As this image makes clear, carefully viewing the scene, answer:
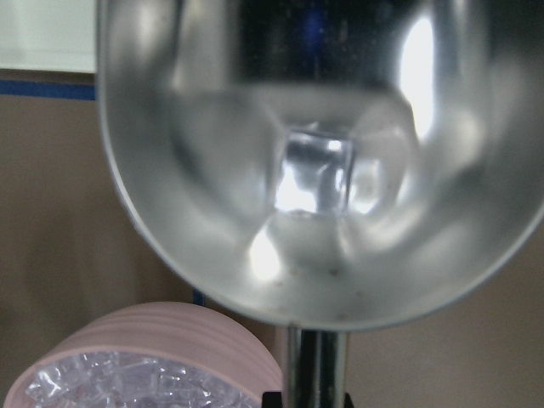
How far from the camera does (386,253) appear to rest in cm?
10.5

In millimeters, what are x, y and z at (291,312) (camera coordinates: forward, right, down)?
(99, 5, 28)

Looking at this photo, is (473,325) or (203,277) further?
(473,325)

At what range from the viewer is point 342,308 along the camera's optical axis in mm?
98

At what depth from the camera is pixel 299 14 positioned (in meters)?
0.11

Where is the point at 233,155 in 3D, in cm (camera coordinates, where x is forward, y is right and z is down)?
(11.5, -1.2, -1.4)

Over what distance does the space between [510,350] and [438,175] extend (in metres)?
0.27

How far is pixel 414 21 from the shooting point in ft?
0.37

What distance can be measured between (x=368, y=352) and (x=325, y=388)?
0.24 m

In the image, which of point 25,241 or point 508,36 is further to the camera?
point 25,241

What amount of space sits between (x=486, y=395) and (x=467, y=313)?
8.9cm

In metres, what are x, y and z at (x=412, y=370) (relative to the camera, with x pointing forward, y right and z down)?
(0.323, 0.115, 0.138)

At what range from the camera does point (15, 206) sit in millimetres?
298

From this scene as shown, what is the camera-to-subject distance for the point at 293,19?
111 mm

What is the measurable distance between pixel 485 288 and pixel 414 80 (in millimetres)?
229

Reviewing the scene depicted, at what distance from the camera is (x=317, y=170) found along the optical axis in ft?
0.37

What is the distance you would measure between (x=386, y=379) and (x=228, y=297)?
28.1 cm

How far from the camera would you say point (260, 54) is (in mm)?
114

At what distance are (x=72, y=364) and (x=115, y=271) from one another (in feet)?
0.27

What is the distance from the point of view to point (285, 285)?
10.3cm

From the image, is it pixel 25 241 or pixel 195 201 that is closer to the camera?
pixel 195 201
